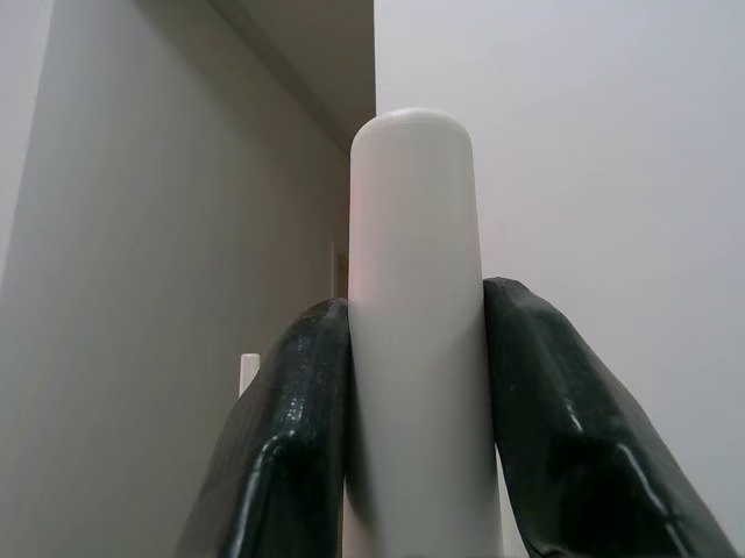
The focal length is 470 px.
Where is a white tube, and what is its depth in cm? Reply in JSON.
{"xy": [427, 483], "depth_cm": 7.4}
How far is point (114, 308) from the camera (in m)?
0.831
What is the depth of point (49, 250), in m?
0.771
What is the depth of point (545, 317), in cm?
7.2
